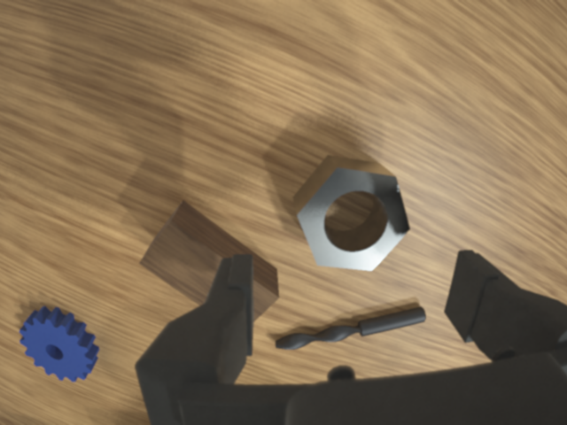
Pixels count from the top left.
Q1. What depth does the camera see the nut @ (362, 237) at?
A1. ~15 centimeters

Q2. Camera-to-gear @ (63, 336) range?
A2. ~16 centimeters

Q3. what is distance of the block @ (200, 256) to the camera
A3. ~14 centimeters

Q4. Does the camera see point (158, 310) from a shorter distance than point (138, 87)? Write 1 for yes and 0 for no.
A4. 0

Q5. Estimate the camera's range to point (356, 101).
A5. ~14 centimeters

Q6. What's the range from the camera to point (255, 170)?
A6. ~15 centimeters

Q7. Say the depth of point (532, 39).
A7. ~13 centimeters

